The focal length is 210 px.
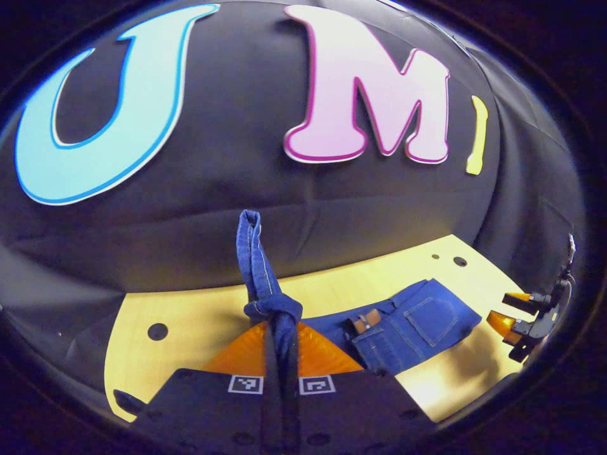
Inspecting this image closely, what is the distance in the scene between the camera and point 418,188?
1.146 ft

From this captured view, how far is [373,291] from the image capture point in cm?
41.2

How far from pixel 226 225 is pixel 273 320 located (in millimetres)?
188

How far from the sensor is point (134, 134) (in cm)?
13.9

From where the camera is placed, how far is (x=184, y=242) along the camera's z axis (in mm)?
272

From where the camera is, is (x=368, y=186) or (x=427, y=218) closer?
(x=368, y=186)

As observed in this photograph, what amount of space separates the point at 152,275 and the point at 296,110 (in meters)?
0.41

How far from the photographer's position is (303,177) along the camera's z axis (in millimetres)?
261

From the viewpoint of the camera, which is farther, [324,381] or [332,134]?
[332,134]

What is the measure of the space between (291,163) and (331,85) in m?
0.13

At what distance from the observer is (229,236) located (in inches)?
11.55

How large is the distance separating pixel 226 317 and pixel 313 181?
1.072 feet

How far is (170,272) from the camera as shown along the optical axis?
312 millimetres

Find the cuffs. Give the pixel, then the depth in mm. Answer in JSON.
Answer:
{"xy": [258, 277], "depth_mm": 155}

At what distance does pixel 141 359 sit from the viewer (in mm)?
203

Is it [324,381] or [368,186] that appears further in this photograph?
[368,186]

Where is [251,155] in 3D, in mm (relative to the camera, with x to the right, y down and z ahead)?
(-59, -96, 218)

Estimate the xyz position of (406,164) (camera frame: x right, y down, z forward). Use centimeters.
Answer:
(18.0, -12.2, 30.0)
